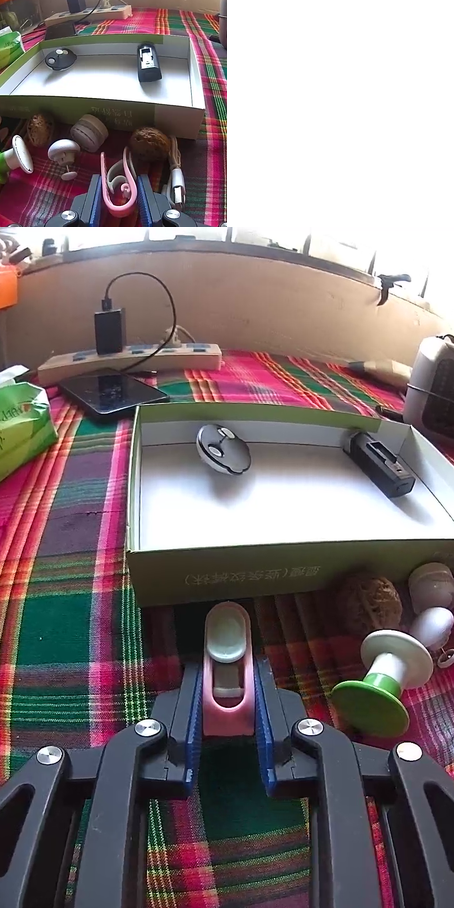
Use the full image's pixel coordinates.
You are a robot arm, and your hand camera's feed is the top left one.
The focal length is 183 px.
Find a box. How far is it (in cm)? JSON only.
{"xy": [107, 110], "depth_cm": 14.5}
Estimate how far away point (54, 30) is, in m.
0.375
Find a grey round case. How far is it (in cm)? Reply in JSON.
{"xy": [88, 132], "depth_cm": 13.5}
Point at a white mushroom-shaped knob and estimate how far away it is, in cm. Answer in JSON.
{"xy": [63, 152], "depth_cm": 13.0}
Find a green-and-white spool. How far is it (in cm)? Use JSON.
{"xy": [9, 159], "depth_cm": 12.5}
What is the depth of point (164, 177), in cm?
12.9
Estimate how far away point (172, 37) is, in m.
0.213
